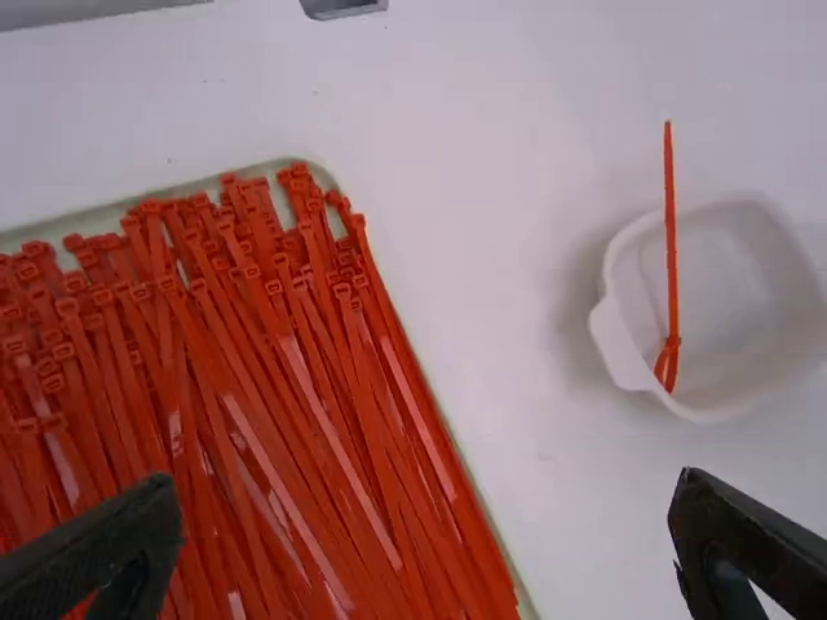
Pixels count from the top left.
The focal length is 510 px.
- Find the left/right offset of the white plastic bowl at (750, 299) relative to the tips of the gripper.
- 26 centimeters to the right.
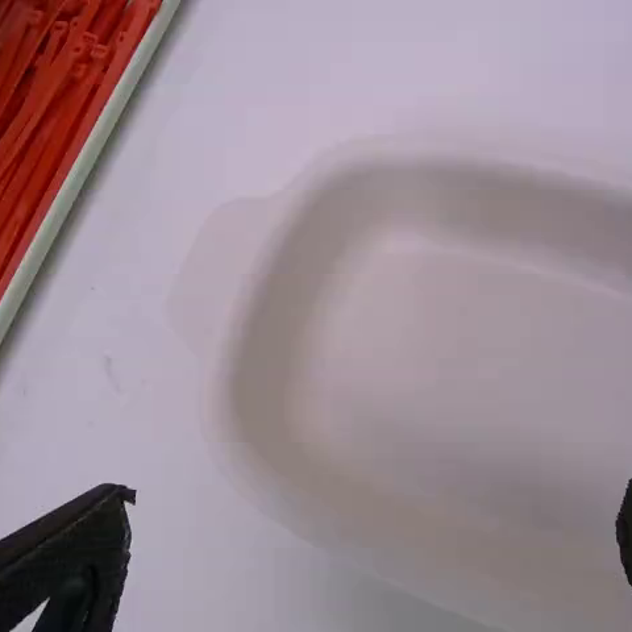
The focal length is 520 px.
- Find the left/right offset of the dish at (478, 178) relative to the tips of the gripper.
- 4 centimeters to the right.
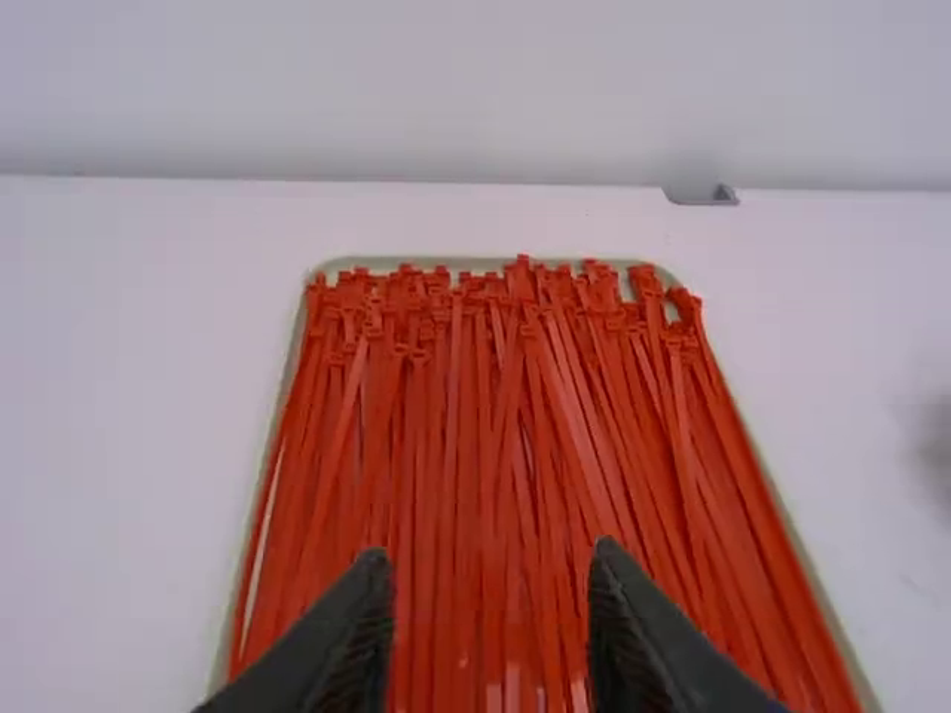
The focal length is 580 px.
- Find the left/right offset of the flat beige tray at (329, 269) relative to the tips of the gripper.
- 11 centimeters to the left.
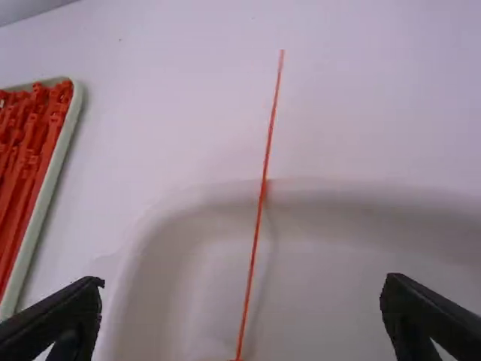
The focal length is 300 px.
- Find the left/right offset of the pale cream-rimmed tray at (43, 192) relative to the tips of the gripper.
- 16 centimeters to the left.
